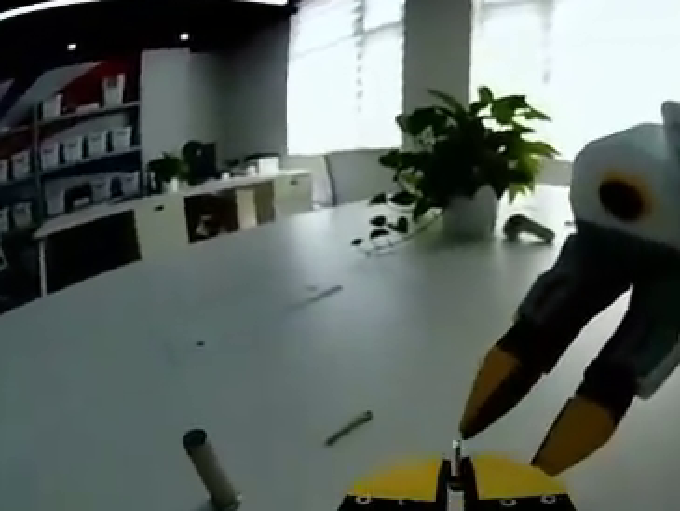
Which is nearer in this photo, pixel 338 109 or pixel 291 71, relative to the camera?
pixel 338 109

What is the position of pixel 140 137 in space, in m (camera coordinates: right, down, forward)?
(-2.663, -1.508, 4.501)

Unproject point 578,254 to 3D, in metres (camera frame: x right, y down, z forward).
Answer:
(0.128, -0.002, 0.186)

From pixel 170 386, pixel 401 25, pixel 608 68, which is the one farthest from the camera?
pixel 401 25

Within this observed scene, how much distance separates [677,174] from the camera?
121 mm

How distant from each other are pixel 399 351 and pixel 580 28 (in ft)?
8.349

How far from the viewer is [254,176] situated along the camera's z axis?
358.2 cm

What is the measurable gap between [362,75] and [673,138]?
11.936ft

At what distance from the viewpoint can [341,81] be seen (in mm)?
3601

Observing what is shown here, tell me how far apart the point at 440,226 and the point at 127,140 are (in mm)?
4690

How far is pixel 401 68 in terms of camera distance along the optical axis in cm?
305.7

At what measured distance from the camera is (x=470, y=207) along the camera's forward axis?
2.838ft

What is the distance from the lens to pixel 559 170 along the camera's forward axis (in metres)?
2.218

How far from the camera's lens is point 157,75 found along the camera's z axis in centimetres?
454.8

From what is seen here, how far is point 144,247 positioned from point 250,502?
2728mm

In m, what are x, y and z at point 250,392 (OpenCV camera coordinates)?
(-0.099, 0.137, 0.389)

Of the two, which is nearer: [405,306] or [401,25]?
[405,306]

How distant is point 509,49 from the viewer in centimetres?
228.6

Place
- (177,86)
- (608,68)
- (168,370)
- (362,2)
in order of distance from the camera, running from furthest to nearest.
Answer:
(177,86)
(362,2)
(608,68)
(168,370)

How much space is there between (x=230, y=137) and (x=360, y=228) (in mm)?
4855

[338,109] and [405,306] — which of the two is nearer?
[405,306]

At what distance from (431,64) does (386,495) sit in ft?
10.060

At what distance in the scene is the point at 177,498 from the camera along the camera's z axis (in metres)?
0.251
